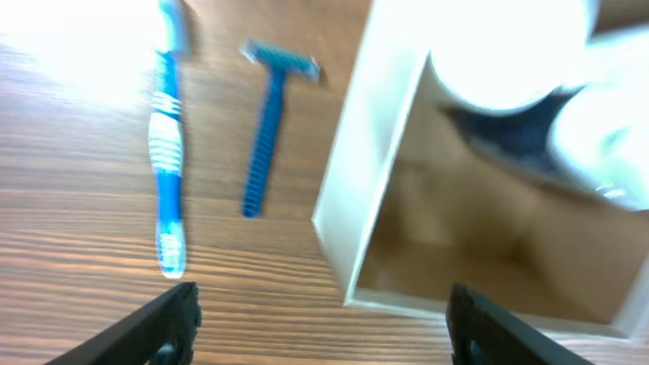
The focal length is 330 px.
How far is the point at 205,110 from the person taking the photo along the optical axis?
0.714ft

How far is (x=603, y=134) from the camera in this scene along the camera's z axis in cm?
14.9

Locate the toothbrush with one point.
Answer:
[167, 152]

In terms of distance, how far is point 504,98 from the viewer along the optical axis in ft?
0.536

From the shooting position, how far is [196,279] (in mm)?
247

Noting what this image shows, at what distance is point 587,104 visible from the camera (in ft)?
0.501

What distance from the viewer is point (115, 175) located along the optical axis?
219 millimetres

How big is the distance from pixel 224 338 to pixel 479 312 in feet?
0.790

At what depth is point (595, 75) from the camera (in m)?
0.161

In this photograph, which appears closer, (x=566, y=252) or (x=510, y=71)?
(x=510, y=71)

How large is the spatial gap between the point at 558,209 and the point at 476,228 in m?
0.063

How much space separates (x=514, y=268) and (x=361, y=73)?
0.654ft

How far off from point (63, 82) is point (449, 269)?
0.905 ft

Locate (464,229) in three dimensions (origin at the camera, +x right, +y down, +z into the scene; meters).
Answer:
(0.116, 0.038, 0.273)

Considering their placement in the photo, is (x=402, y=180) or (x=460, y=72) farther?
(x=402, y=180)

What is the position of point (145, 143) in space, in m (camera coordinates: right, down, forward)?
(-0.119, -0.027, 0.217)

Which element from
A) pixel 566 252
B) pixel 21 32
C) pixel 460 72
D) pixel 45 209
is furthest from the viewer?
pixel 566 252

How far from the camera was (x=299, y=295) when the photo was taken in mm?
265
